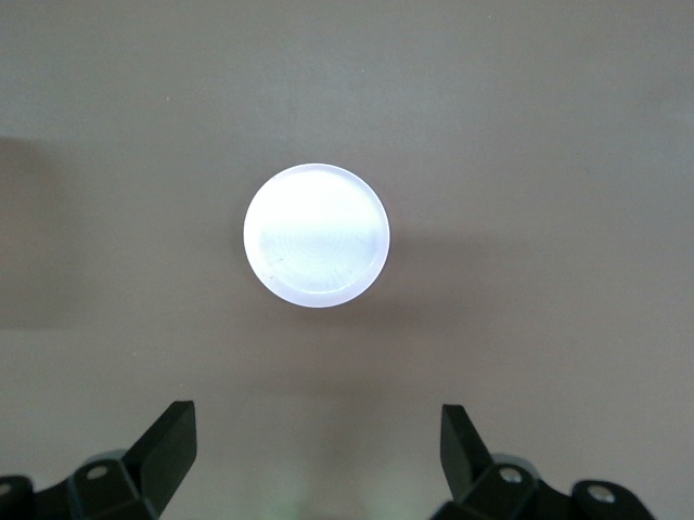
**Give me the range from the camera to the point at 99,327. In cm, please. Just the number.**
58.4

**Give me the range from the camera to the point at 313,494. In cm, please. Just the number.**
64.2

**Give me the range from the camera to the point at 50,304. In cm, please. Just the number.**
57.7

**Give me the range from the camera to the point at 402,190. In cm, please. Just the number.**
53.6

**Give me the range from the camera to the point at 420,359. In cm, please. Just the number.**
58.8

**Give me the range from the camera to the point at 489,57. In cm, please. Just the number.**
49.9

